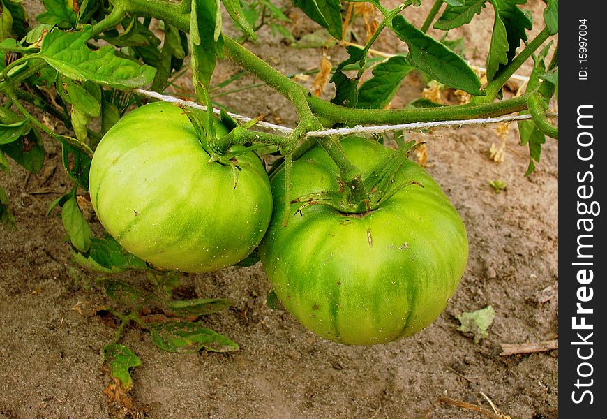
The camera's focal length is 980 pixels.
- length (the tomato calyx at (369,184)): 6.6 cm.
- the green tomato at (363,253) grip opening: 9.0 cm.
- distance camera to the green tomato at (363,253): 43.0 cm.
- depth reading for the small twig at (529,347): 60.0 cm.
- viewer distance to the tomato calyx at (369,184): 45.3 cm.
